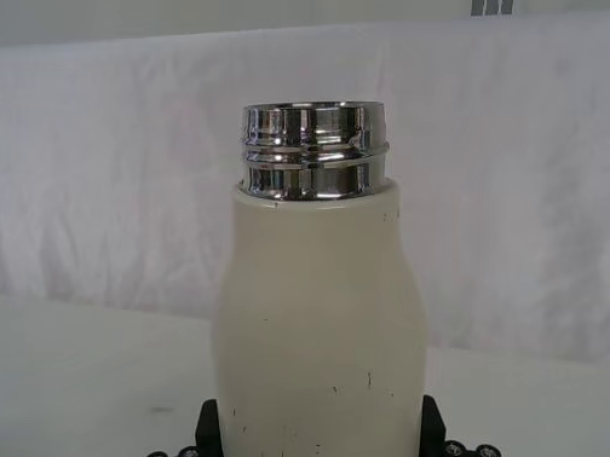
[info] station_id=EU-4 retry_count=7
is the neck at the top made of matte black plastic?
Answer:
no, the neck is shiny silver metal.
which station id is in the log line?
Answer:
the station id is EU-4.
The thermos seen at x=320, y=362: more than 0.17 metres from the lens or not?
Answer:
no
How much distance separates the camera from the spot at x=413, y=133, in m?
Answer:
approx. 0.482 metres
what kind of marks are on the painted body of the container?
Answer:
small dark scratches and chips
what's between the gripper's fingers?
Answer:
a cream-colored bottle
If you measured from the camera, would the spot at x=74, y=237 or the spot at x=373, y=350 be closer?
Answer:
the spot at x=373, y=350
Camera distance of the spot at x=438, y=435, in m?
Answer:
approx. 0.146 metres
